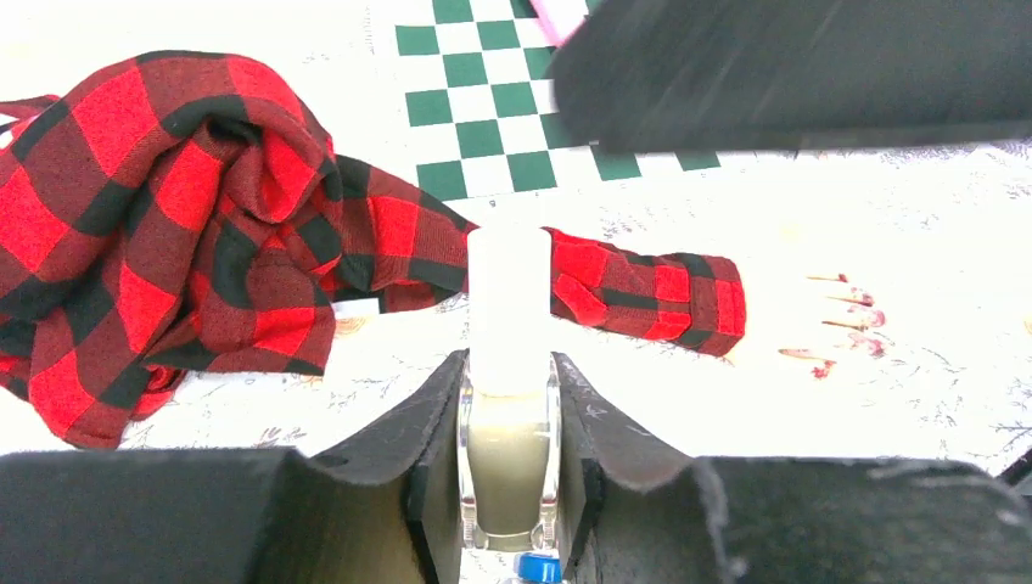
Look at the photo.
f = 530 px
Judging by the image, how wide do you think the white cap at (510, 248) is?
1.5 centimeters
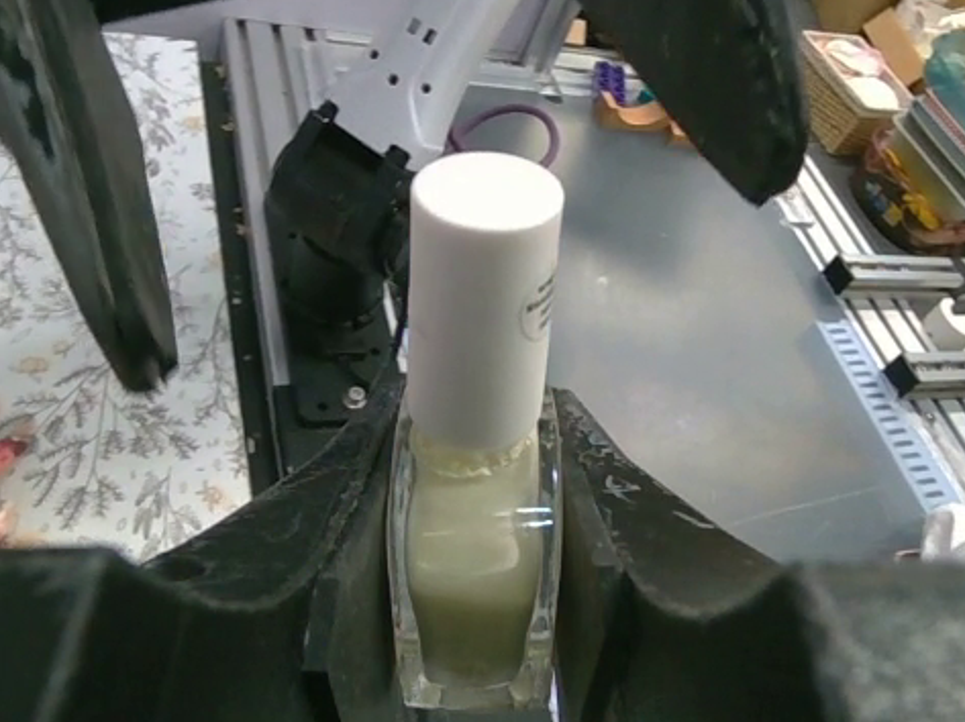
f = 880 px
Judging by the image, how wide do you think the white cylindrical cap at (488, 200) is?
1.5 centimeters
